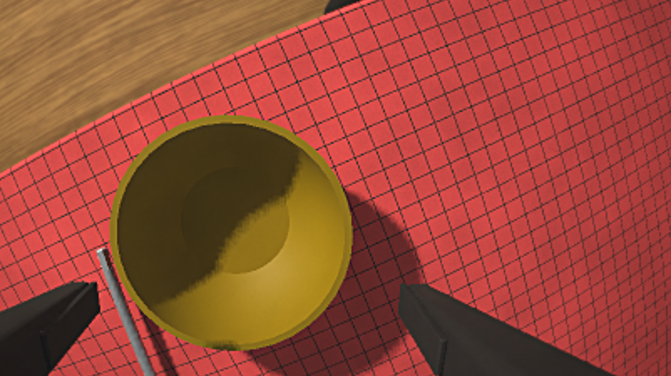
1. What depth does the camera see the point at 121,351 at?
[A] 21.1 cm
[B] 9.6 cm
A
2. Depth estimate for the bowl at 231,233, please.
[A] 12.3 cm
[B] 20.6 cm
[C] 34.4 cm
B
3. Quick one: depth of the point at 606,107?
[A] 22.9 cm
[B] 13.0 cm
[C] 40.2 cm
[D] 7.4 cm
A
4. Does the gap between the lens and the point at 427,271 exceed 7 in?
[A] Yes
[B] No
A
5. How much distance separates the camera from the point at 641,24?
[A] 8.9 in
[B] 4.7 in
A
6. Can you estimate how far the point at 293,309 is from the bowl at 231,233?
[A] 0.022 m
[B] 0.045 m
B
